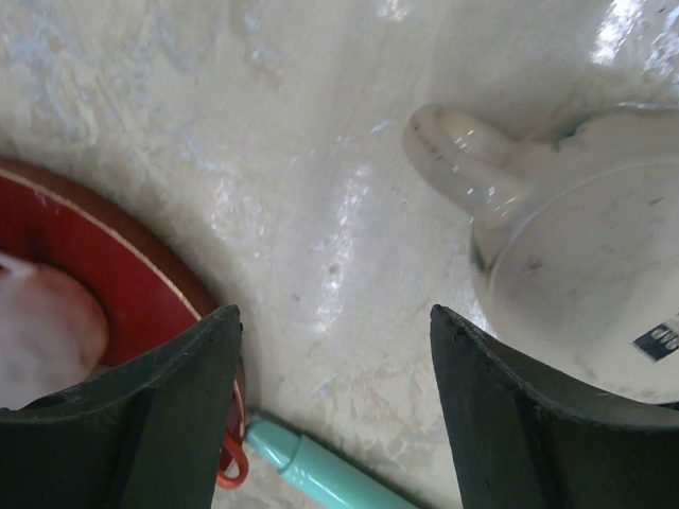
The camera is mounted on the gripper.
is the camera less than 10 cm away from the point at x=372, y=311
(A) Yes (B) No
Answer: B
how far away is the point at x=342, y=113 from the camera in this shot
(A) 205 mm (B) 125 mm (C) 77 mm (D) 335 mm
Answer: A
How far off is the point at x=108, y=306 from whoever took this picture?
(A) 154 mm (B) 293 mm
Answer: B
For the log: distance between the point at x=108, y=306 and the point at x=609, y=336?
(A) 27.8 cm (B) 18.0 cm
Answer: A
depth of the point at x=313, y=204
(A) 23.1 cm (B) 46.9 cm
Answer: A
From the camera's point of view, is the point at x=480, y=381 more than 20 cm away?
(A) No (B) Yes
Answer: A
